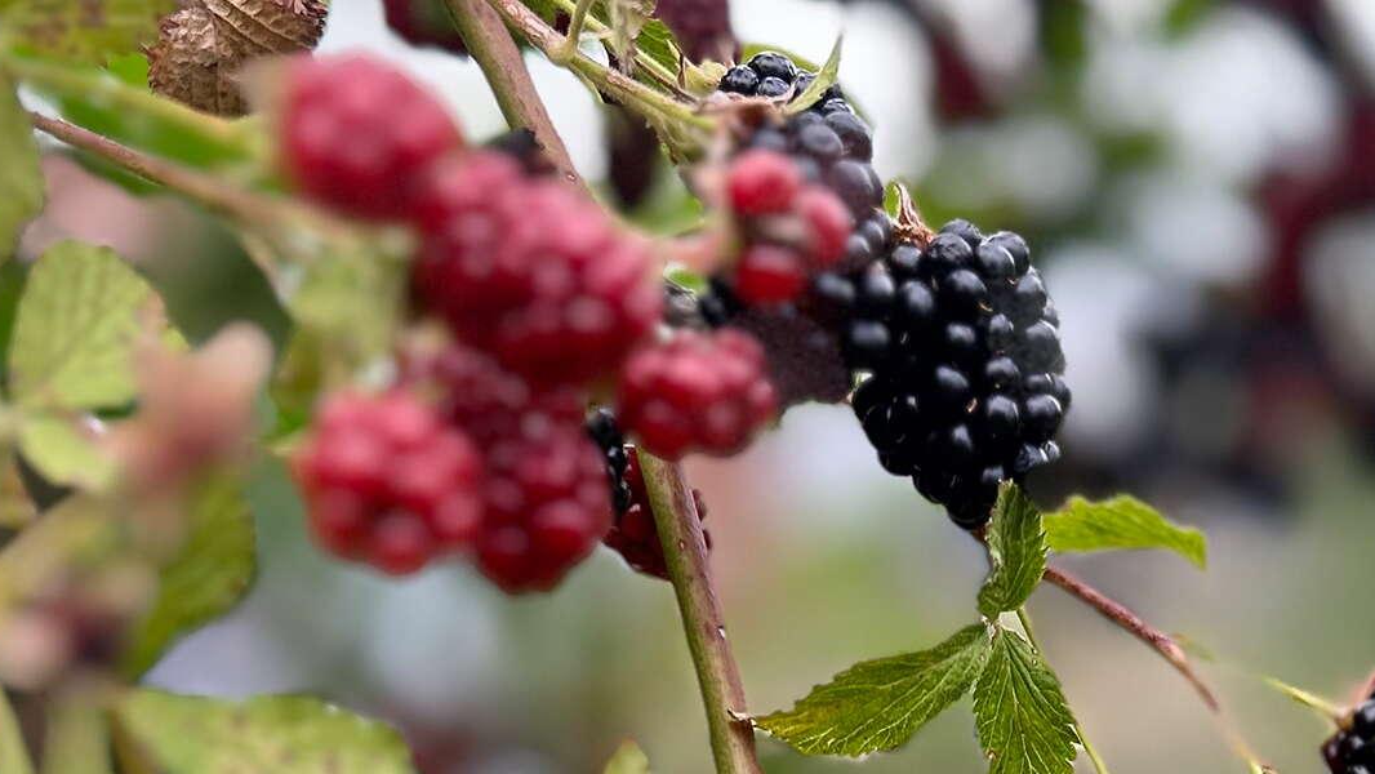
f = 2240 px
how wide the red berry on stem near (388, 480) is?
0.5 inches.
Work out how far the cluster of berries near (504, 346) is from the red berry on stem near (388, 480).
0.7 inches.
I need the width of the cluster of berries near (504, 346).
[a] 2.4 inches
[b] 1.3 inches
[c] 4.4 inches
b
